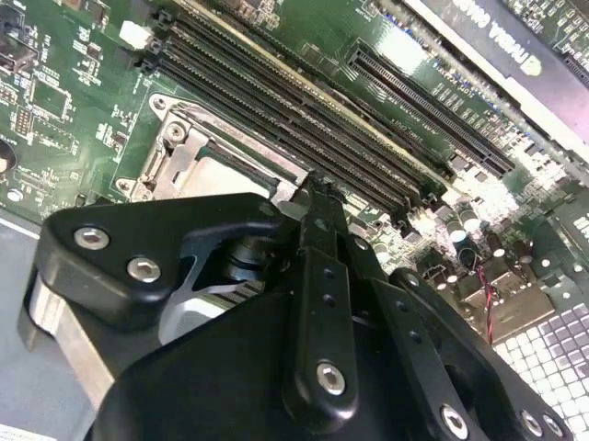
Verify: the surface at [543, 305] has smaller depth from the camera than the surface at [313, 86]. Answer in JSON.
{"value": false}

Please compute the straight-line distance between the cpu @ [225, 175] and the surface at [214, 114]. Answer in cm. Answer in JSON.
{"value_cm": 2.9}

How far does the cpu @ [225, 175] lie from the point of view of this shot? Answer in cm. Answer in JSON.
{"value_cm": 17.9}

Does the surface at [214, 114] lie beyond 40 centimeters of the camera? Answer in JSON.
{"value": false}

how far apart the surface at [450, 398] and the surface at [567, 263]
Answer in cm. Answer in JSON.
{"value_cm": 15.3}

does the surface at [582, 268] exceed 30 centimeters in distance from the camera
Answer in JSON.
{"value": false}

What's the range from the camera to the surface at [567, 263]? Answer in cm. Answer in JSON.
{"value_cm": 17.9}

